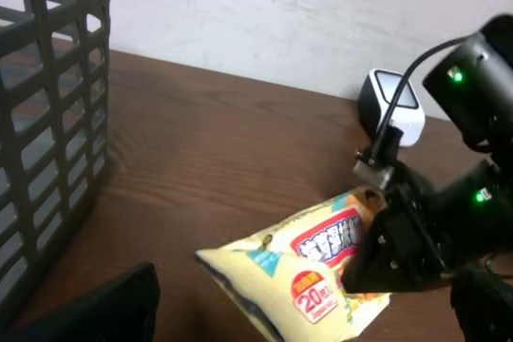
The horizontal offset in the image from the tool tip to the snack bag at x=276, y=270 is 0.02 m to the left.
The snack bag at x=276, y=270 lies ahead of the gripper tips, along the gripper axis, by 0.11 m.
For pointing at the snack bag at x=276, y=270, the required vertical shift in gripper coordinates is down.
